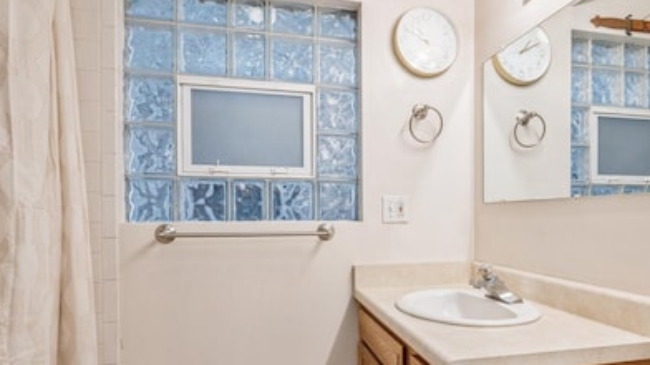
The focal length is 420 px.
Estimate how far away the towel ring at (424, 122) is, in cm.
183.4
